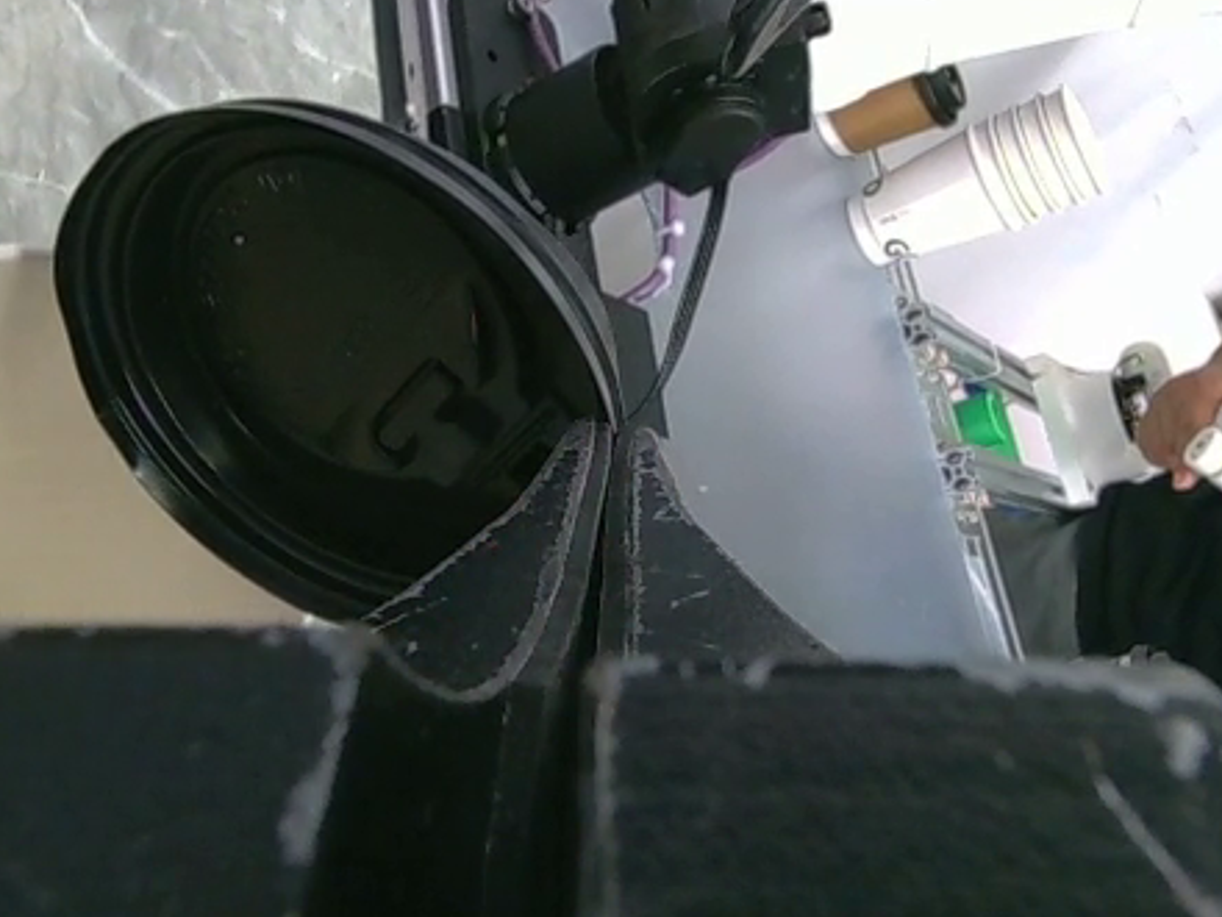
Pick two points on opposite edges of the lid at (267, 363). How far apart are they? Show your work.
Real span ≈ 6.6 cm
Opposite edges: (138, 473), (485, 178)
Span in the image = √((485 − 138)² + (473 − 178)²) = 455 px
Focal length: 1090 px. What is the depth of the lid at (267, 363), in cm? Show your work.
Distance = focal length × real span ÷ span in the image = 1090 × 6.6 ÷ 455 = 15.8 cm
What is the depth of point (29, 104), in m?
0.303
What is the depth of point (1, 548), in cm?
21.0
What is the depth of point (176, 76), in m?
0.351
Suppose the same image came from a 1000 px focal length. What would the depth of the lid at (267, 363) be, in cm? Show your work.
Distance = focal length × real span ÷ span in the image = 1000 × 6.6 ÷ 455 = 14.5 cm
